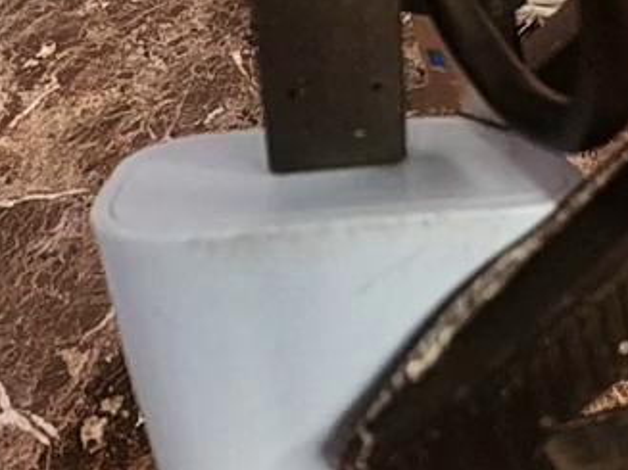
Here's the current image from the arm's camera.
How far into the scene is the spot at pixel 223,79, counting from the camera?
39.4 cm
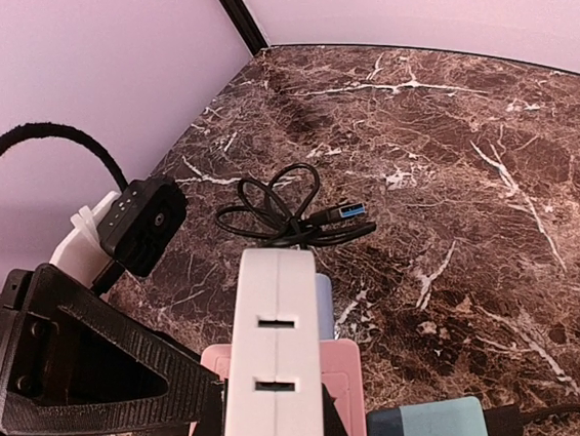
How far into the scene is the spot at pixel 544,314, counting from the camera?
22.3 cm
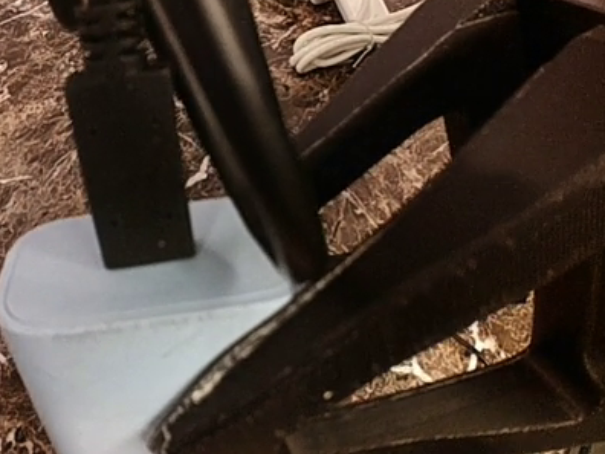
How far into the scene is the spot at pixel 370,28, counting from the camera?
44.3 cm
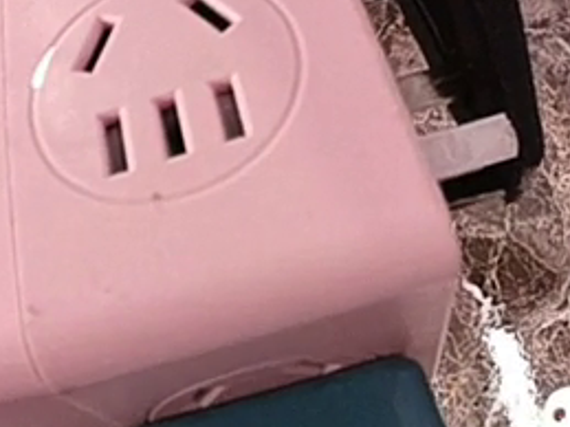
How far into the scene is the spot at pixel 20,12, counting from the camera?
8.9 cm
